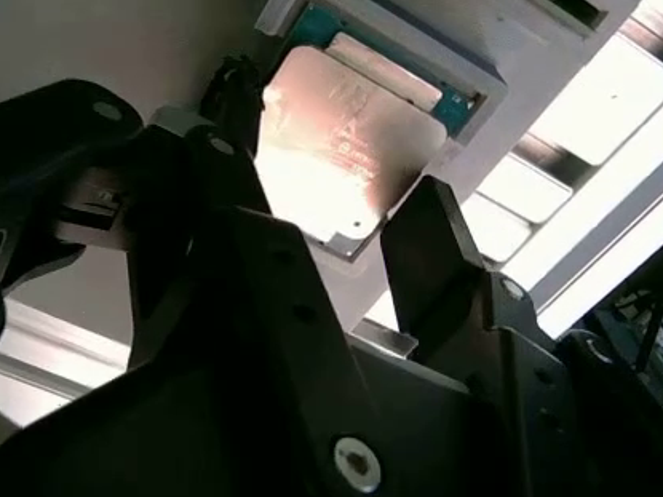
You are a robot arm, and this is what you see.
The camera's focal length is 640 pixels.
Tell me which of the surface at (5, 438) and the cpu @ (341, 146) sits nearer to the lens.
the surface at (5, 438)

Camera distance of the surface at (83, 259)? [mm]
approximately 183 millimeters

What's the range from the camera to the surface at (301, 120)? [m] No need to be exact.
approximately 0.14 meters

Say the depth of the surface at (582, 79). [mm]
approximately 162 millimeters

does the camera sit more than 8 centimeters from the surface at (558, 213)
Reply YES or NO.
YES

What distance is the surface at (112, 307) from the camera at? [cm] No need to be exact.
approximately 19 centimeters

